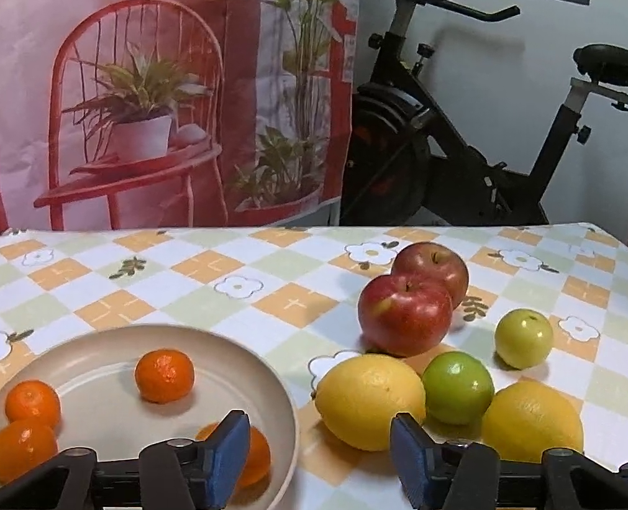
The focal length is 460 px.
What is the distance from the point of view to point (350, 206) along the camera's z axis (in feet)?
5.24

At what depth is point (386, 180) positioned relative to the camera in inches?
58.77

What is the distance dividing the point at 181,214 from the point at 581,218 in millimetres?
1249

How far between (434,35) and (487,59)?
219 millimetres

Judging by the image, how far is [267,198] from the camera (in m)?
1.23

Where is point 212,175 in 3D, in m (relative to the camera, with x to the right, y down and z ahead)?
(-0.234, -0.188, 1.055)

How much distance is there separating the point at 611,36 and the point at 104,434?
5.194ft

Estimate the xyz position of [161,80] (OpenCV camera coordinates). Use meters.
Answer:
(-0.302, -0.357, 0.855)

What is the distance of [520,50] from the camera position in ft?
4.34

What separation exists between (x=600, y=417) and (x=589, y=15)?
1397 millimetres

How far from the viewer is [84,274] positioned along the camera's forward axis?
16.83 inches

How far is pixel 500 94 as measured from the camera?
4.655ft

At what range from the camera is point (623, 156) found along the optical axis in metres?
1.23

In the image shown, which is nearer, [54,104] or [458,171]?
[54,104]

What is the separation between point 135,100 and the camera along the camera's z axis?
825mm

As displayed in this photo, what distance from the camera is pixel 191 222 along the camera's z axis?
3.407ft

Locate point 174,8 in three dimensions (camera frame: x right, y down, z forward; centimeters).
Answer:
(-27.5, -50.2, 80.9)

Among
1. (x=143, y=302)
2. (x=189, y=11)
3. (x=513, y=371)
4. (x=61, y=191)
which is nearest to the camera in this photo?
(x=513, y=371)

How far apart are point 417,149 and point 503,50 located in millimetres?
485

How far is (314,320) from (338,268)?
9.7 centimetres

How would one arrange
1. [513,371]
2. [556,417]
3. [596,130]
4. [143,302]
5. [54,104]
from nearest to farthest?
1. [556,417]
2. [513,371]
3. [143,302]
4. [54,104]
5. [596,130]

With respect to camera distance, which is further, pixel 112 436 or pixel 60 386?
pixel 60 386

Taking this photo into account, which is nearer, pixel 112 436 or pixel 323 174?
pixel 112 436
